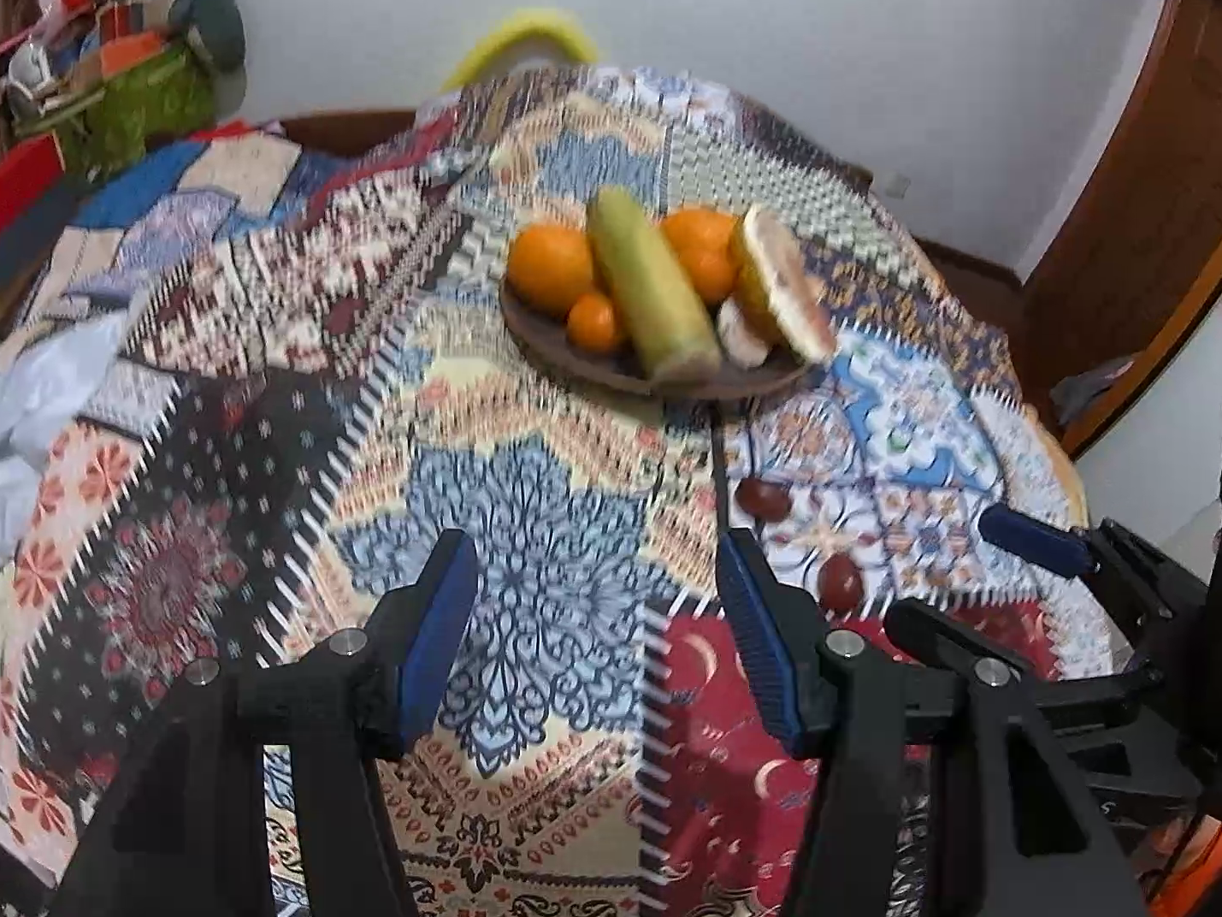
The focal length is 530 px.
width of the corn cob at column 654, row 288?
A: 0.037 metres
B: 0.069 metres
A

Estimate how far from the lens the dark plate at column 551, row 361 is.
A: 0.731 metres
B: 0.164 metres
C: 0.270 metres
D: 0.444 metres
C

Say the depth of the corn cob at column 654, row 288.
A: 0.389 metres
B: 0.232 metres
B

